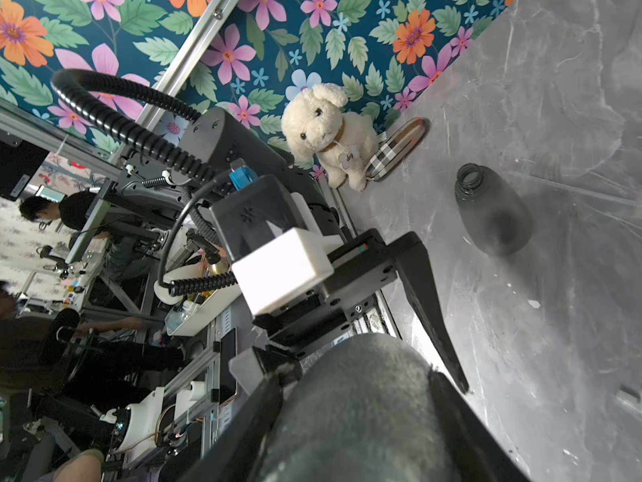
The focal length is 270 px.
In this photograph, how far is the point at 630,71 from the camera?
0.333 m

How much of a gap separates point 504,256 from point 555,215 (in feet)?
0.268

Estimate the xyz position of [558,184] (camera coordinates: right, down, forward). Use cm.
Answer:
(33.9, -7.4, 35.0)

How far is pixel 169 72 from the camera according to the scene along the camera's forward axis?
0.522 m

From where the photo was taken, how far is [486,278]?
0.378 meters

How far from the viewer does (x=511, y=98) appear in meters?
0.446

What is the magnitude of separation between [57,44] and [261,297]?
0.642 m

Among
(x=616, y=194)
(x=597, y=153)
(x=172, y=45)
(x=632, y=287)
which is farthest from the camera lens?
(x=172, y=45)

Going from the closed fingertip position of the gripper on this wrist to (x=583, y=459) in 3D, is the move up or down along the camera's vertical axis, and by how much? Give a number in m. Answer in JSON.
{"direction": "down", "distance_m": 0.162}

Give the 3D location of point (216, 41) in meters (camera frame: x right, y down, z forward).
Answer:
(-0.192, -0.349, 0.519)

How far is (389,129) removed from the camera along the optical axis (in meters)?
0.635

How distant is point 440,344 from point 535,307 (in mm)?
270

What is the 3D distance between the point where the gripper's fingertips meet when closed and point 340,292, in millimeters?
67

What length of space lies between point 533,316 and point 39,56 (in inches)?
33.33

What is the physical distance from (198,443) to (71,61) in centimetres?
83.3

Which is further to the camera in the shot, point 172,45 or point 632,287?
point 172,45

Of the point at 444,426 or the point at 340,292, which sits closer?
the point at 444,426

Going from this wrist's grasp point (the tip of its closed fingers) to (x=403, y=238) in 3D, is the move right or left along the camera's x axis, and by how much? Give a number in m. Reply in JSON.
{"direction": "right", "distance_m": 0.041}

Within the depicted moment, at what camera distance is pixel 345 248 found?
0.565 ft

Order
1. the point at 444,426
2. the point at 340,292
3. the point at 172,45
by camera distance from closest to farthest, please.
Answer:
the point at 444,426
the point at 340,292
the point at 172,45

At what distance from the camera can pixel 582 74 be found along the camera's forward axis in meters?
0.376

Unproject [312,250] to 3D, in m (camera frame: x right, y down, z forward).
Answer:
(-0.003, 0.003, 0.115)

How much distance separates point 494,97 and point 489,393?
1.539ft

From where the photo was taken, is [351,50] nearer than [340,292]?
No

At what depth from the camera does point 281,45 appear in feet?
1.778

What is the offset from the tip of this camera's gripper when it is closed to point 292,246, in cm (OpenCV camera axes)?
(-2.1, -4.7, 1.4)

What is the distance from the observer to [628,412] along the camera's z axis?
24.3 centimetres
